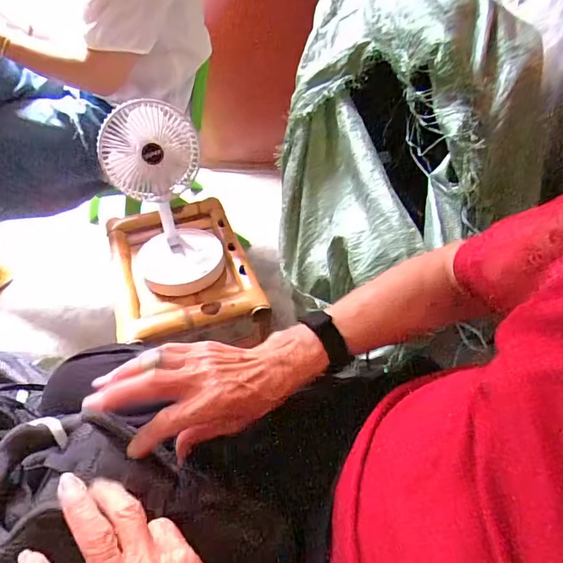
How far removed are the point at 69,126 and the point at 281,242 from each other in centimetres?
54.6

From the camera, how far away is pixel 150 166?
733mm

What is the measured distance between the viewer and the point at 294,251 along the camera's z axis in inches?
32.18

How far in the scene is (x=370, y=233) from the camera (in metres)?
0.699

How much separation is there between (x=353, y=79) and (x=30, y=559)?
2.602 ft

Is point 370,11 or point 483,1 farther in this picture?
point 370,11

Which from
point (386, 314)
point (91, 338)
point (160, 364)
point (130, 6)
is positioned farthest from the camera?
point (91, 338)

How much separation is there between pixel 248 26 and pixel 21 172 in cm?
64.6

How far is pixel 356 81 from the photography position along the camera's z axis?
0.775 meters

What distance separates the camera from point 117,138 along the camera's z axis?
0.720 meters

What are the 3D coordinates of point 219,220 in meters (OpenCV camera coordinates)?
(-0.140, -0.138, 0.974)

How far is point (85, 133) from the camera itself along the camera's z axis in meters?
0.940

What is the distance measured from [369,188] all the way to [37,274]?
3.326 feet

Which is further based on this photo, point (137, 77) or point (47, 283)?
point (47, 283)

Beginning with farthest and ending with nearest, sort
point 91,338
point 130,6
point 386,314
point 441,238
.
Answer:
point 91,338 → point 130,6 → point 441,238 → point 386,314

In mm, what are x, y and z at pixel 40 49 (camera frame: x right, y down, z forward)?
(-482, -462, 858)

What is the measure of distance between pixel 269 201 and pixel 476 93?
1093 mm

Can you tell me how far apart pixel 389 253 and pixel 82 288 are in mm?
1032

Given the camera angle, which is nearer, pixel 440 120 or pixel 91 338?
pixel 440 120

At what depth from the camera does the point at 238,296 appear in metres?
0.796

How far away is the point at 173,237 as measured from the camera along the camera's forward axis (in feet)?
2.947

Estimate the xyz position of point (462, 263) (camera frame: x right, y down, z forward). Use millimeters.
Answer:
(163, -16, 388)

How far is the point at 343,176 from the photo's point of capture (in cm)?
81.1
